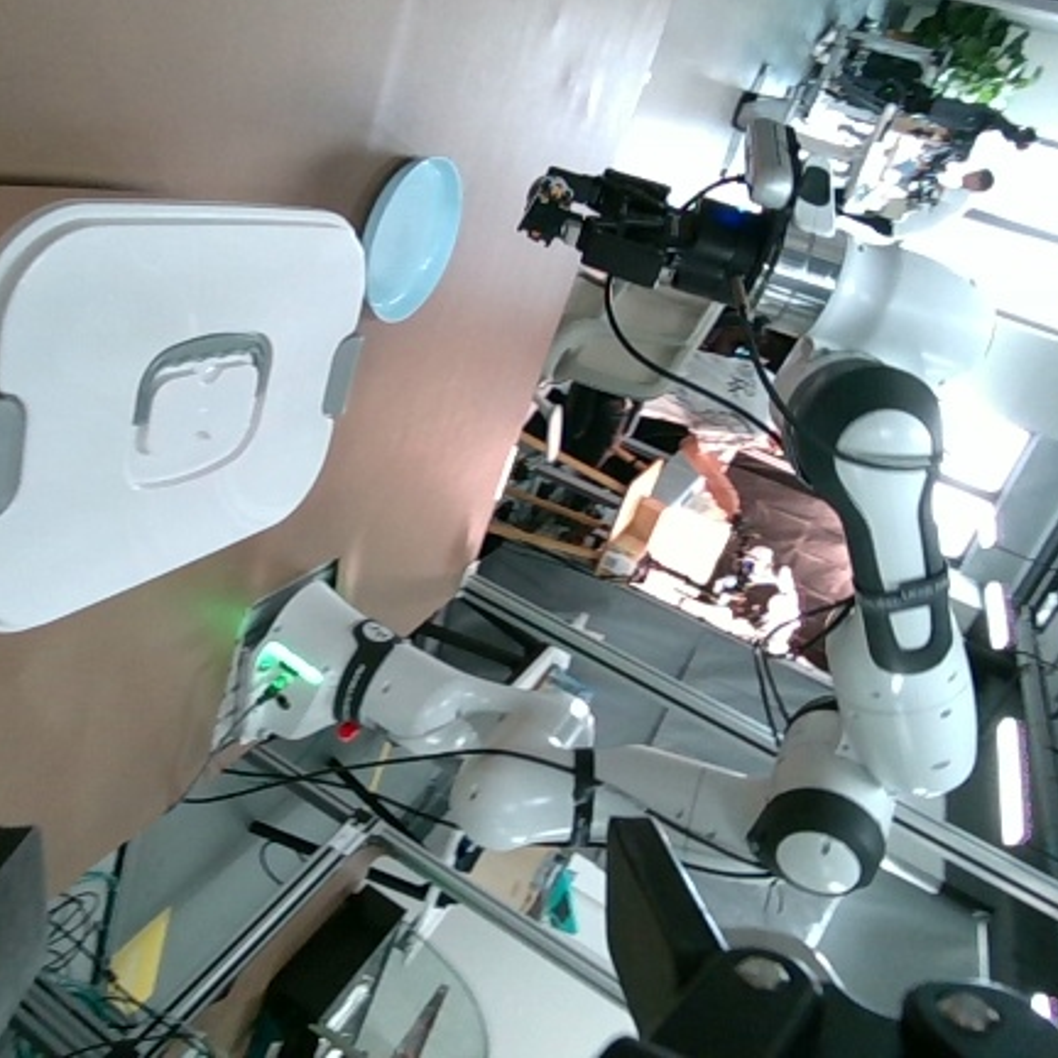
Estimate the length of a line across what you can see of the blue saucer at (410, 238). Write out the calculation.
True size ≈ 17.6 cm
Edge pixels: (381, 318), (435, 158)
Apparent size = √((435 − 381)² + (318 − 158)²) = 169 px
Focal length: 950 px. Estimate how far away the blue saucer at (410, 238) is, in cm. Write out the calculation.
Distance from the camera = focal length × true size ÷ apparent size = 950 × 17.6 ÷ 169 = 98.9 cm
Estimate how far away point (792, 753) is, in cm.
85.0
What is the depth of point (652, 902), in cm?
12.2
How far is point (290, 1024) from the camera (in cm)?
171.8
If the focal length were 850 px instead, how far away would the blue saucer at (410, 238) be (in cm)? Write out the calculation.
Distance from the camera = focal length × true size ÷ apparent size = 850 × 17.6 ÷ 169 = 88.5 cm
